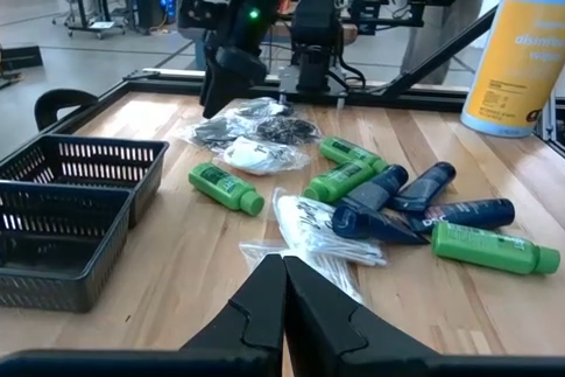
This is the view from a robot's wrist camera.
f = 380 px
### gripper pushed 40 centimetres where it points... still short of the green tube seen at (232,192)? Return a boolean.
False

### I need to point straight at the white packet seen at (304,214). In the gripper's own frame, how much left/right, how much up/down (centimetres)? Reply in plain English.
In the gripper's own frame, pointing the fingers straight at the white packet seen at (304,214) calls for a shift of 4 centimetres to the right and 7 centimetres down.

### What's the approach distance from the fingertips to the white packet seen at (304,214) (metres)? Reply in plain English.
Along the gripper's pointing direction, the white packet seen at (304,214) lies ahead of the fingertips by 0.24 metres.

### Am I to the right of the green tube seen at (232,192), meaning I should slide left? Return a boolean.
True

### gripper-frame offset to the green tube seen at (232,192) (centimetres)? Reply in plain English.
Measured from the fingertips in the gripper's frame, the green tube seen at (232,192) lies 3 centimetres to the left, 6 centimetres down and 30 centimetres forward.

